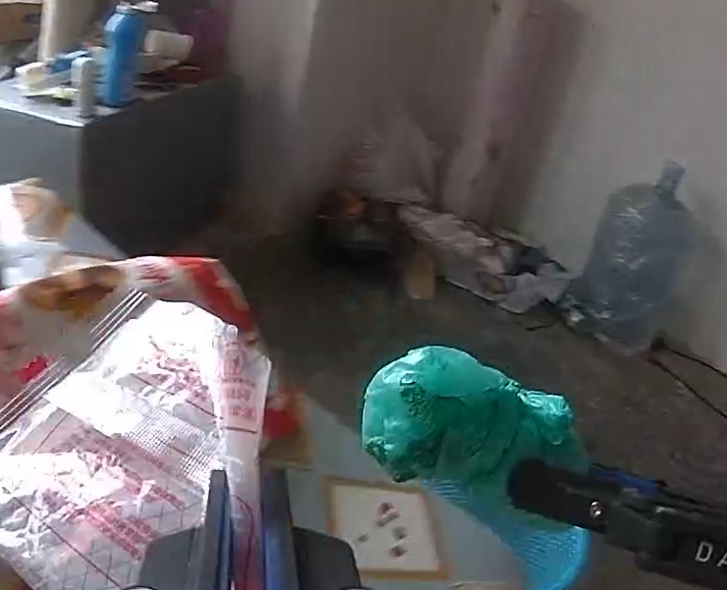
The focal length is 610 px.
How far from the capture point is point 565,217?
5.612 feet

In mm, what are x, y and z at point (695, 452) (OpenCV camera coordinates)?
(792, 339, 1230)

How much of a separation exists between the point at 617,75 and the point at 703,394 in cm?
87.4

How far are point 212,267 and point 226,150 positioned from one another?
114.6 cm

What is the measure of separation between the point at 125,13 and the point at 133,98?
0.549 ft

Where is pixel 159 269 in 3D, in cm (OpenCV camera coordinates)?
(-11.9, -1.6, 34.1)

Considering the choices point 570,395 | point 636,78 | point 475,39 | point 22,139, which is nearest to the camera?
point 22,139

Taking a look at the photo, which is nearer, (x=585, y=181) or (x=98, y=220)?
(x=98, y=220)

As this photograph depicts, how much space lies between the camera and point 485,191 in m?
1.675

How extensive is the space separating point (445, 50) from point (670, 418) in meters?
1.180

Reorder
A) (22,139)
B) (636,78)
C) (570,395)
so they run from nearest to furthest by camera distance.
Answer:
1. (22,139)
2. (570,395)
3. (636,78)

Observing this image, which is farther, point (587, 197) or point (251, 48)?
point (587, 197)

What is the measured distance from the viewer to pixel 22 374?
0.812 ft

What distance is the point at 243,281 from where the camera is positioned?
1.322 meters

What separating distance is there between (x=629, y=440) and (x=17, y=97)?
142.7 centimetres

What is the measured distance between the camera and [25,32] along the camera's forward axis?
130.2 cm

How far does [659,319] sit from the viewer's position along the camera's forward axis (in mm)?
1495

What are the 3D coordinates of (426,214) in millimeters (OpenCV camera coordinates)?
(169, -210, 1573)

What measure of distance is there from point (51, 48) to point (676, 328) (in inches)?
71.43

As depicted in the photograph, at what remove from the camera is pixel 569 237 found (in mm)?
1725

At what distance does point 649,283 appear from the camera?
1409 millimetres

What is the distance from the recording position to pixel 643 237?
4.496 ft
